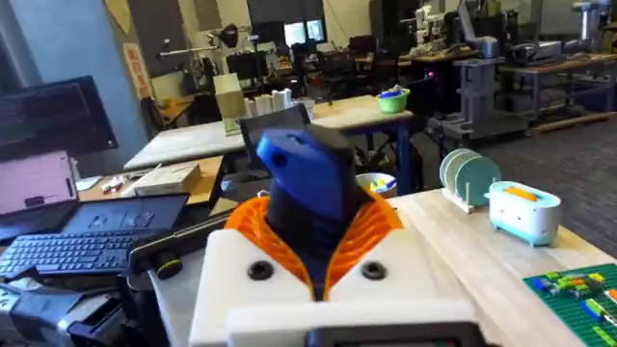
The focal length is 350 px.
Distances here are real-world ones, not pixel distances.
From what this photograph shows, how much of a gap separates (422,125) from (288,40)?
8.871 ft

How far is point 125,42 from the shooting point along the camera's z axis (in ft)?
9.487

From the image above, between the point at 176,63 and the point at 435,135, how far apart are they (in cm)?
344.9

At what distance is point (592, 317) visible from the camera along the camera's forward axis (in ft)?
1.710

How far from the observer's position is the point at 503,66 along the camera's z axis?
3978mm

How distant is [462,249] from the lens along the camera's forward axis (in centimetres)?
72.3

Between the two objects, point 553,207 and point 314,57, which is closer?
point 553,207

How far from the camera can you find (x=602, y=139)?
335.4 centimetres

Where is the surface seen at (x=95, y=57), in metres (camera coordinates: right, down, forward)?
(-1.640, -0.843, 2.670)

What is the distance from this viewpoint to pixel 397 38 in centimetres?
536.8

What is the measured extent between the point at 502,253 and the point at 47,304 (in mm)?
738

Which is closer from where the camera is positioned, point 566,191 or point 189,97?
point 566,191

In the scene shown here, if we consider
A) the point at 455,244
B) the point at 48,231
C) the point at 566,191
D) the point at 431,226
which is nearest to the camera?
the point at 455,244

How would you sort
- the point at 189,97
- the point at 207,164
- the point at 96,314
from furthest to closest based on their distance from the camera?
1. the point at 189,97
2. the point at 207,164
3. the point at 96,314

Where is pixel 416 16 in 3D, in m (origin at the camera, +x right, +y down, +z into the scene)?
(1.533, -2.228, 5.179)

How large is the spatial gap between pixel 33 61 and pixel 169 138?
1.167 metres

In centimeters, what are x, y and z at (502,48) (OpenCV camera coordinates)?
(218.2, -137.6, 404.6)

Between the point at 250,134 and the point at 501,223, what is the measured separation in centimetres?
146.8

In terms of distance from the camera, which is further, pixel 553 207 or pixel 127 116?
pixel 127 116

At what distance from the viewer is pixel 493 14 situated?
166.32 inches

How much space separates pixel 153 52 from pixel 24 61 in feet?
5.778

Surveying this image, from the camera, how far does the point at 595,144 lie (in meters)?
3.251

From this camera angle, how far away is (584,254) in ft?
2.163
